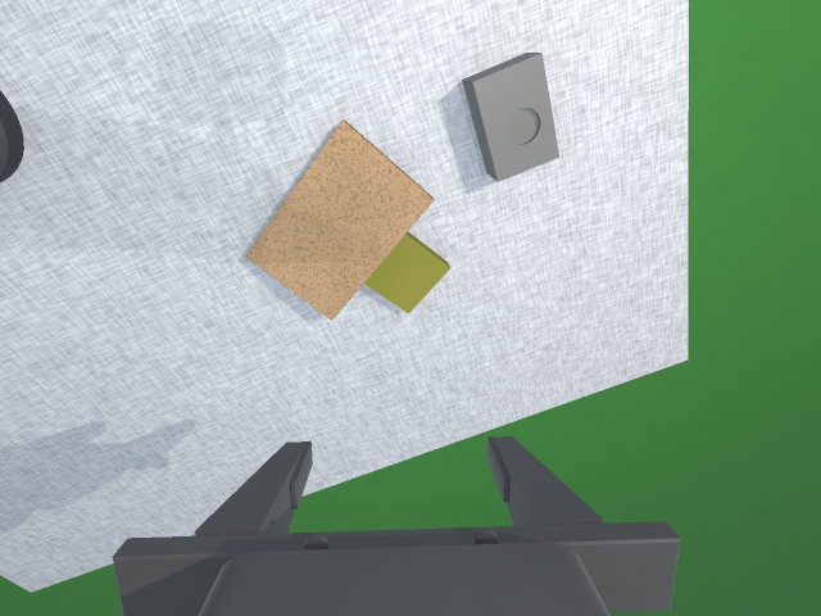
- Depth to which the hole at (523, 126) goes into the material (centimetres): 0.4
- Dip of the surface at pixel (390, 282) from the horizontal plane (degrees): 0
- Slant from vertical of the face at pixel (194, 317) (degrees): 90
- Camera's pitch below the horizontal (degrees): 59
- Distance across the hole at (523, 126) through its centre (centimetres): 2.5
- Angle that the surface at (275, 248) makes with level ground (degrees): 12
